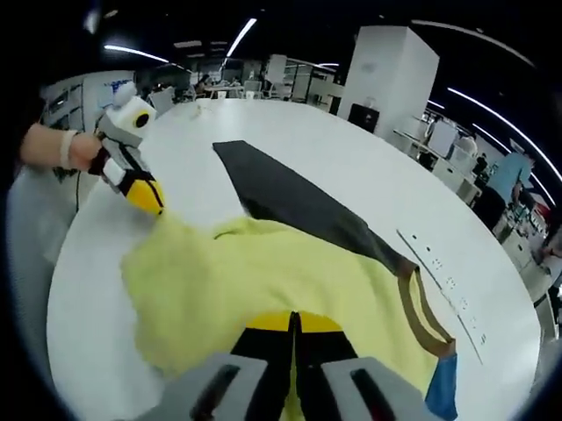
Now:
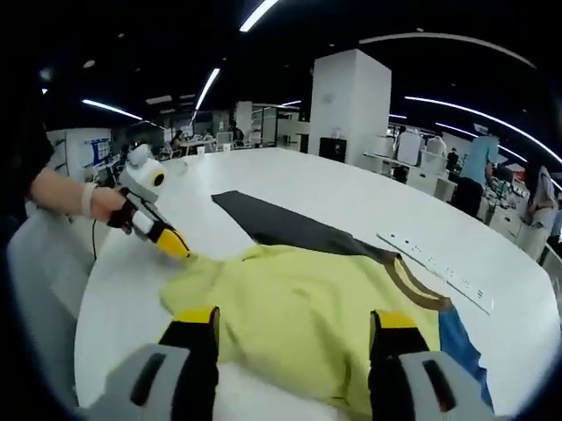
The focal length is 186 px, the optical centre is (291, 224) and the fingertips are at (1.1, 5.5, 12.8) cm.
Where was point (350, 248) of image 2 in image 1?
[362, 244]
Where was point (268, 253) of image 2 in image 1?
[253, 229]
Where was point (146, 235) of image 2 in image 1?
[117, 187]
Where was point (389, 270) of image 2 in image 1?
[401, 287]
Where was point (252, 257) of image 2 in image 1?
[231, 232]
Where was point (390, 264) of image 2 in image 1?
[404, 279]
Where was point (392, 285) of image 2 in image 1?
[400, 310]
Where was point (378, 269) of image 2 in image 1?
[390, 284]
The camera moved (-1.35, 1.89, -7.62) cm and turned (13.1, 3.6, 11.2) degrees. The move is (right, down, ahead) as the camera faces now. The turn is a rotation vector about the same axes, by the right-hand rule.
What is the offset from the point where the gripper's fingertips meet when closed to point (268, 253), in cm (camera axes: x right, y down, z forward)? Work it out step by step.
In image 1: (253, 229)
Lens distortion: small
Without the rotation = (253, 229) rotated by (-13.1, -3.6, -11.2) degrees = (245, 282)
Parallax in y = 282 - 253 = 29 px
Pixels from centre = 282 - 224 = 58 px
Depth = (focal length · move down - pixels from centre · move ahead) / parallax = (186 · 1.89 - 58 · (-7.62)) / 29 = (351.54 - (-441.96)) / 29 = 793.5 / 29 = 27.4 cm
Right of the camera = (x - centre x) · depth / focal length = (268 - 291) · 27.4 / 186 = -3.4 cm
Down from the camera = (y - centre y) · depth / focal length = (253 - 224) · 27.4 / 186 = 4.3 cm
From the fingertips = (right, down, depth) - fingertips = (-3.4, 4.3, 27.4) - (1.1, 5.5, 12.8) = (-4.5, -1.2, 14.6) cm
Would the fingertips close on that exact spot? no
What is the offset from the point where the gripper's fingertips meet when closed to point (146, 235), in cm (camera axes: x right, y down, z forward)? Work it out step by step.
In image 1: (117, 187)
Lens distortion: too large to triangulate
Estimated depth ≈ 19.9 cm
Right of the camera ≈ -20.2 cm
Down from the camera ≈ 1.6 cm
From the fingertips = (right, down, depth) - fingertips = (-20.2, 1.6, 19.9) - (1.1, 5.5, 12.8) = (-21.3, -3.9, 7.1) cm
Would the fingertips close on that exact spot? no
